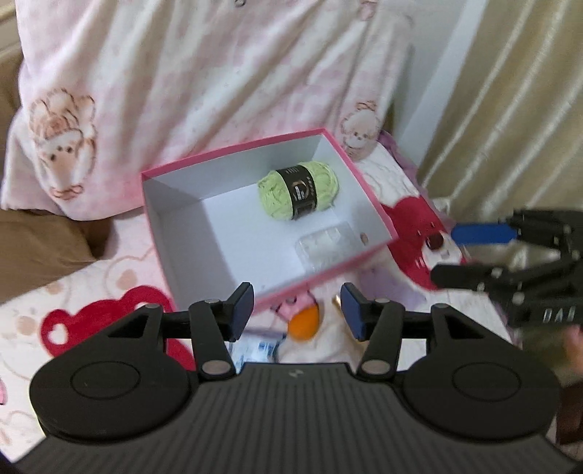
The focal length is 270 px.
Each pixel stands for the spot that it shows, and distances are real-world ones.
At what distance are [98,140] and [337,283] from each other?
1.312ft

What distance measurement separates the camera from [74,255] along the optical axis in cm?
29.1

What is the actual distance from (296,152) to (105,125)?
292 mm

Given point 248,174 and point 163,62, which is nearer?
point 163,62

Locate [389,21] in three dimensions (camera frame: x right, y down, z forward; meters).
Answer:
(0.156, -0.348, 0.328)

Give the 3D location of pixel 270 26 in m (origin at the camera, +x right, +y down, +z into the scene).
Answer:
(-0.033, -0.281, 0.292)

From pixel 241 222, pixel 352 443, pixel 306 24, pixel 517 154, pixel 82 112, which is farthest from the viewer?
pixel 517 154

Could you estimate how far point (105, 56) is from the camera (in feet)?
0.69

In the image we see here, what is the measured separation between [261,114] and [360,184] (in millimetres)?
182

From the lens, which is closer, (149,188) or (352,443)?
(352,443)

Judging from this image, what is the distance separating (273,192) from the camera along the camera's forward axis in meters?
0.39

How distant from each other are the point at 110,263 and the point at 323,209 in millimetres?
344

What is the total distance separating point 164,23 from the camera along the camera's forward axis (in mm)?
233

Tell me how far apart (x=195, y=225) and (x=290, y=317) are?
0.20 meters

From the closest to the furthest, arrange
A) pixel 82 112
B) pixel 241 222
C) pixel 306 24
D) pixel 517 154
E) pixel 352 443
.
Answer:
pixel 352 443, pixel 82 112, pixel 306 24, pixel 241 222, pixel 517 154

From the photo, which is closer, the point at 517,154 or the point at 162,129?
the point at 162,129

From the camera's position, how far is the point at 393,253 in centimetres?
44.9

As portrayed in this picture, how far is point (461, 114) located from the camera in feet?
1.92

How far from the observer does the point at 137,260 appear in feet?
1.17

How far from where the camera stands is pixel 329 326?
383 mm

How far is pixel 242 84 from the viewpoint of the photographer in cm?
34.1

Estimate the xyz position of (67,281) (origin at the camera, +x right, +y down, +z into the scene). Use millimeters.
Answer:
(-351, 74, 307)

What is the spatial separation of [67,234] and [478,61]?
0.94 m
